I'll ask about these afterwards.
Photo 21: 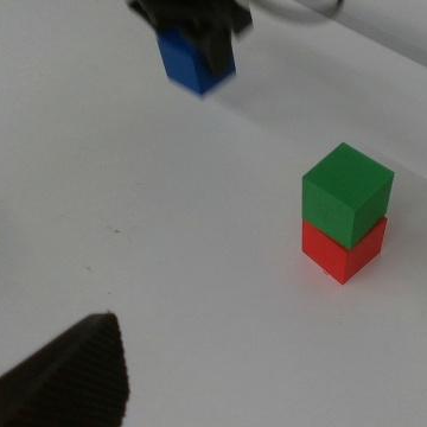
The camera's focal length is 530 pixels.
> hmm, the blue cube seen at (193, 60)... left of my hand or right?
To center on the blue cube seen at (193, 60), the arm must translate left.
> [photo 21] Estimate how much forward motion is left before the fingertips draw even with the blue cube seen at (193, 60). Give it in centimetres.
Moving straight along its axis, the tool tip reaches the level of the blue cube seen at (193, 60) after 42.3cm.
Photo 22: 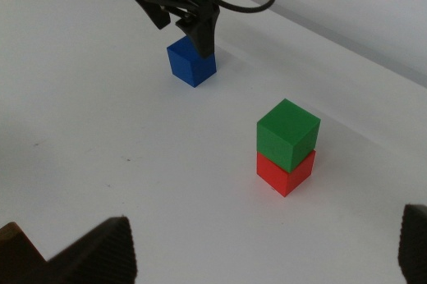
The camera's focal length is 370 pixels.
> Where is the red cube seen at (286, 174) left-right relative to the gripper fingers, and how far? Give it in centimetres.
Taken left-right from the claw, the red cube seen at (286, 174) is located 3.0cm right.
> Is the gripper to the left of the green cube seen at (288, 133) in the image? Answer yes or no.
Yes
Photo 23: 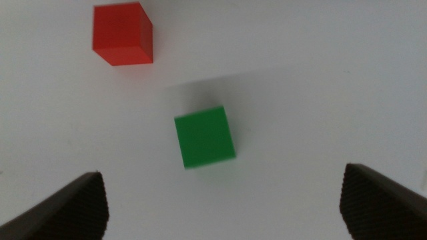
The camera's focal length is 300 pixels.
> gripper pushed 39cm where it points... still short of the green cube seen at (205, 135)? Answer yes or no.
No
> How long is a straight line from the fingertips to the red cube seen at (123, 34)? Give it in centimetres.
The red cube seen at (123, 34) sits 24.8cm from the gripper's fingertips.
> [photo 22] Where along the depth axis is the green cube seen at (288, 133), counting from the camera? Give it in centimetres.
By my estimate, the green cube seen at (288, 133) is 38.2cm from the camera.
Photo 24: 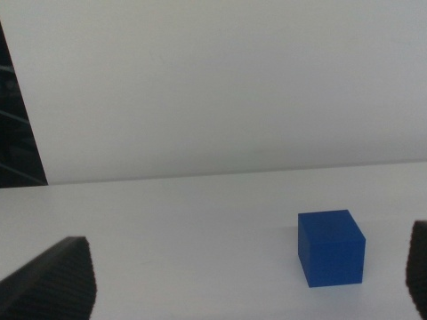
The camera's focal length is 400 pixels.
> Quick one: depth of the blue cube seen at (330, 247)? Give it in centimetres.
The camera sees the blue cube seen at (330, 247) at a depth of 35.5cm.
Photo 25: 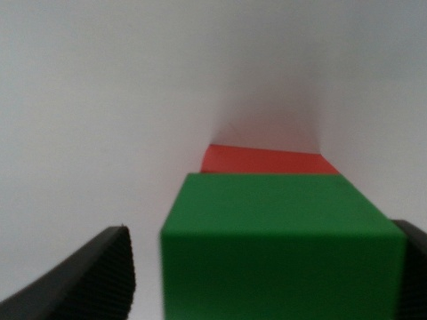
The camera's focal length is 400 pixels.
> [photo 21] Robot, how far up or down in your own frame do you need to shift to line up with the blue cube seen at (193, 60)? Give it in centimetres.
To line the gripper up with the blue cube seen at (193, 60) in its own frame, it must move 3.6cm up.
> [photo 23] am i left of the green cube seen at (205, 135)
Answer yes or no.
No
